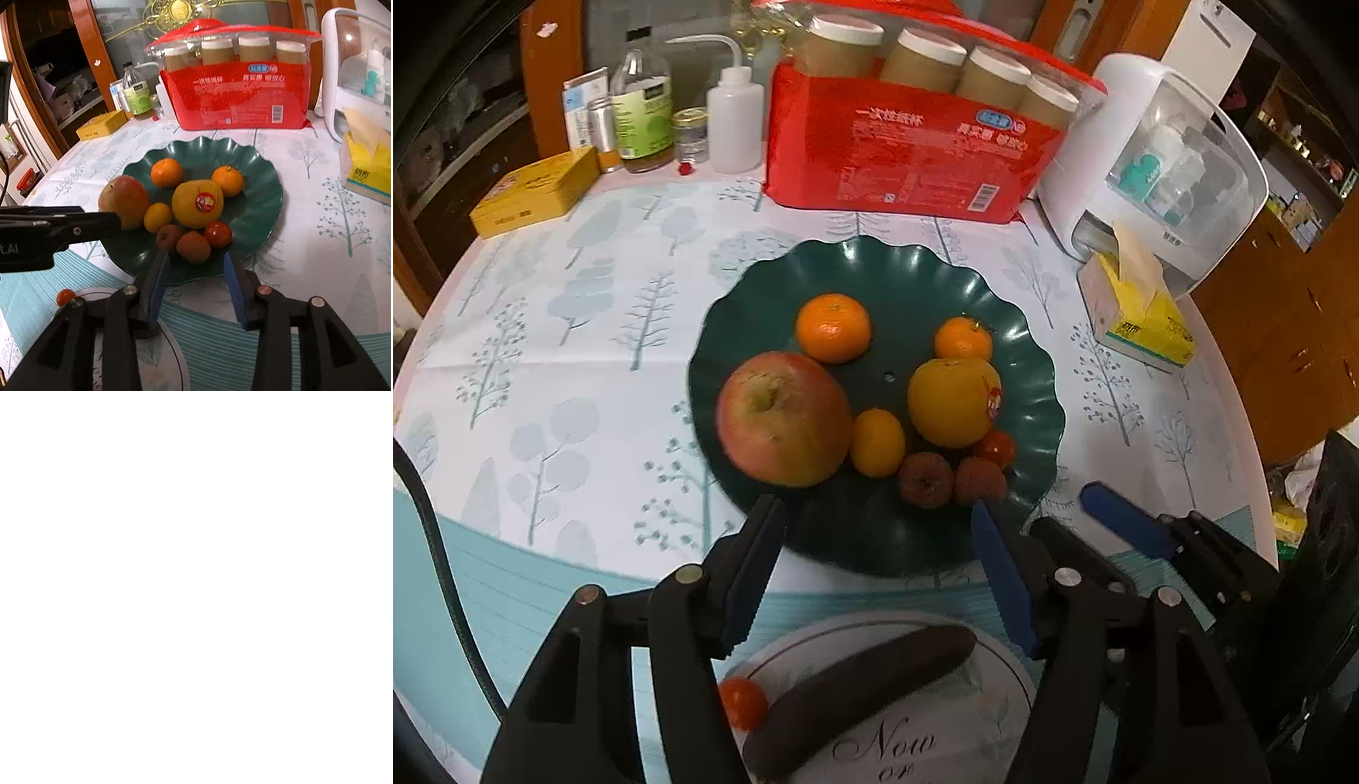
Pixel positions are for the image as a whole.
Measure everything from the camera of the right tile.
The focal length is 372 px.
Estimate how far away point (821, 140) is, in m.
0.247
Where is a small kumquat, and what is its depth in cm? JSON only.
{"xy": [877, 441], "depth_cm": 19.3}
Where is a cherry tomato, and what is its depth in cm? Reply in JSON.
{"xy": [742, 703], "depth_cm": 12.7}
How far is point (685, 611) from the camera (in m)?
0.061
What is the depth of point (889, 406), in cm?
23.5
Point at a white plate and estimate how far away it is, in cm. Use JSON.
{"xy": [1004, 669], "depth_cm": 17.6}
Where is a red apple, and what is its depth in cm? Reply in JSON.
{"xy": [783, 420], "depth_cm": 15.6}
